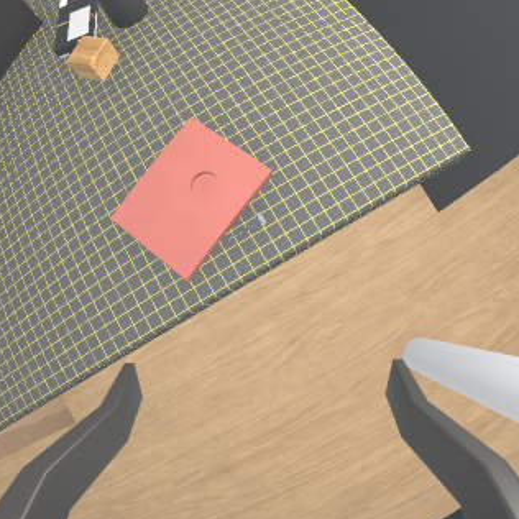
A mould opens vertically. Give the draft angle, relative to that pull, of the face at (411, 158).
Approximately 90°
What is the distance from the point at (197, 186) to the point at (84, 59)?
Approximately 0.159m
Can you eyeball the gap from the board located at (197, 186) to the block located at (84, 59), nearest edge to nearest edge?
Approximately 0.103m
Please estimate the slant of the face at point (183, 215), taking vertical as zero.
Approximately 90°
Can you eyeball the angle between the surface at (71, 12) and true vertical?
Approximately 90°
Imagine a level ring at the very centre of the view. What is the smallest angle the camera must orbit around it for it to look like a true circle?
Approximately 9°
